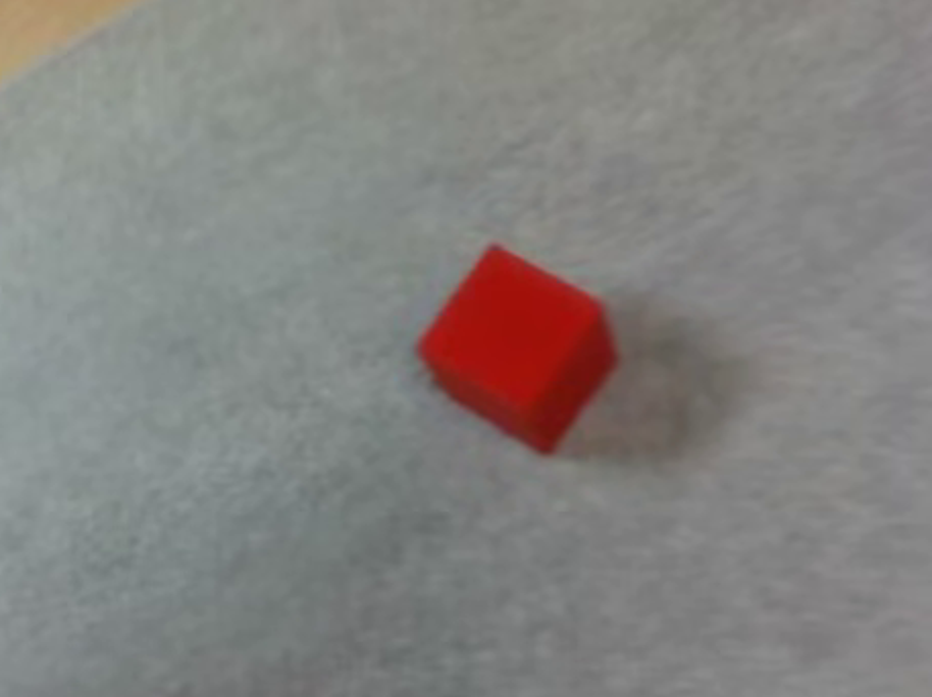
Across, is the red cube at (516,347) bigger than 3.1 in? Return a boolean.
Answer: false
